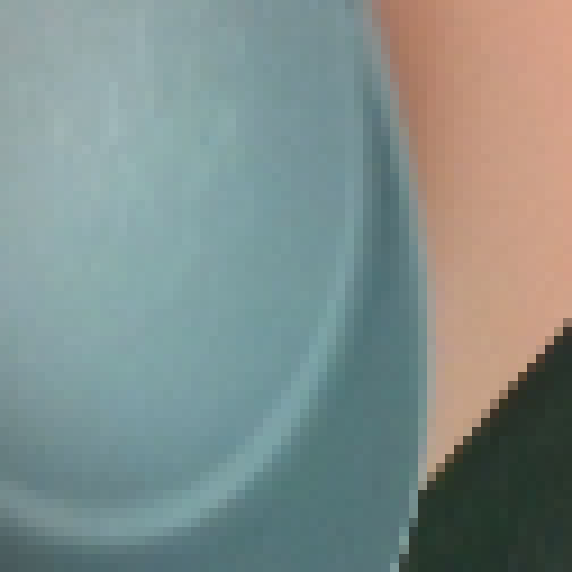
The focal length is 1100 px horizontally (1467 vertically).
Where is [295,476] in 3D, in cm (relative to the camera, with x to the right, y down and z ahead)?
(0.2, 2.6, 20.0)

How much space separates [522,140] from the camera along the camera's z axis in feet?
0.66

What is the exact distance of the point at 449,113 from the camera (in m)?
0.20

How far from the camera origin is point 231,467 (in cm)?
20.9

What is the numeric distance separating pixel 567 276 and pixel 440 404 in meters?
0.03

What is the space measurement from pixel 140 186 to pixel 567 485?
112 millimetres

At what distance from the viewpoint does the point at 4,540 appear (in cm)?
20.8

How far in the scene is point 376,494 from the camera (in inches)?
6.86

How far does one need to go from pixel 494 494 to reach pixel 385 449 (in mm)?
82

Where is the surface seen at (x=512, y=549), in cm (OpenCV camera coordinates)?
(5.2, 4.5, 25.2)

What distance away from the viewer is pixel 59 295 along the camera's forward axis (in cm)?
20.5

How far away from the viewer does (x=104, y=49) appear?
0.20 meters

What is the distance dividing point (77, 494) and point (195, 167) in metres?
0.05

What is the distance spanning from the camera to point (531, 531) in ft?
0.82

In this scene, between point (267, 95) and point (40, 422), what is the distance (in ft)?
0.21

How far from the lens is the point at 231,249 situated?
20.2 cm

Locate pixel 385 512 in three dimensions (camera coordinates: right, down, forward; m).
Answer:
(0.015, 0.026, 0.169)

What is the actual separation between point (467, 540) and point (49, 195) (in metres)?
0.11
